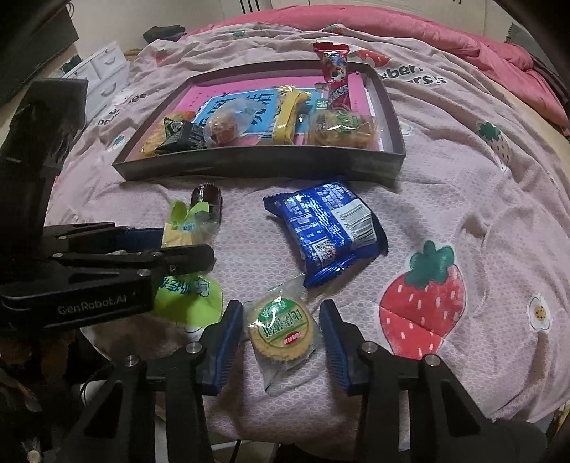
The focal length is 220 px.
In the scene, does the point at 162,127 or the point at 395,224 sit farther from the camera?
the point at 162,127

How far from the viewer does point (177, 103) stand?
264 millimetres

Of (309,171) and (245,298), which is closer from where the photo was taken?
(245,298)

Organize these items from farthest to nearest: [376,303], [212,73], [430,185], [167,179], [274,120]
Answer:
[212,73], [167,179], [274,120], [430,185], [376,303]

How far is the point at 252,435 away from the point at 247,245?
0.129 metres

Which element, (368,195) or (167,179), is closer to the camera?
(368,195)

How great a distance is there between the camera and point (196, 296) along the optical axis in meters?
0.141

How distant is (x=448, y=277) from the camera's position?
94mm

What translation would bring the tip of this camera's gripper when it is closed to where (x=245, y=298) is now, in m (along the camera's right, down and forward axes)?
(-0.025, -0.005, 0.007)

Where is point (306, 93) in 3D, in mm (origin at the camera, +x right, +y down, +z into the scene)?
(26, -171, 195)

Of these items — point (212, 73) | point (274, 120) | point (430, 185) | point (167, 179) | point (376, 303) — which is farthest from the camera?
point (212, 73)

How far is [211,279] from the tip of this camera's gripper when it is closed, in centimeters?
5.5

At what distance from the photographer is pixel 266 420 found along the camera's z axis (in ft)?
0.329

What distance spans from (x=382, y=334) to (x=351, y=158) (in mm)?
120

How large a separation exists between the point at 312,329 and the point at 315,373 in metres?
0.027

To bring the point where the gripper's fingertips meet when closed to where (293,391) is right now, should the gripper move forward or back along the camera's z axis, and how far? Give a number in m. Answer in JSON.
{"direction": "back", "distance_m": 0.025}

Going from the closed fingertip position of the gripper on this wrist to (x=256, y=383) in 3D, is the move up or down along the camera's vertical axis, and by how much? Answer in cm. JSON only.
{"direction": "down", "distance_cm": 4.2}

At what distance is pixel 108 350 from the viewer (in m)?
0.131

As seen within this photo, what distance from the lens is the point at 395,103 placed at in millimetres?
211

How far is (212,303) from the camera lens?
0.136 m

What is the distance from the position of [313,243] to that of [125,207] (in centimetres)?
20.8

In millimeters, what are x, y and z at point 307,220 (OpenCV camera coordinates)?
(15, -17, 131)

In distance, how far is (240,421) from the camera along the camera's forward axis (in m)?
0.102

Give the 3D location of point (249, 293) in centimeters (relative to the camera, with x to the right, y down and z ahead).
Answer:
(-2.1, 2.9, 13.8)

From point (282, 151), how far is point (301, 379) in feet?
0.501

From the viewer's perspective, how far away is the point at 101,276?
0.071 metres

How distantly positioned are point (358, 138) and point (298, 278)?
4.63 inches
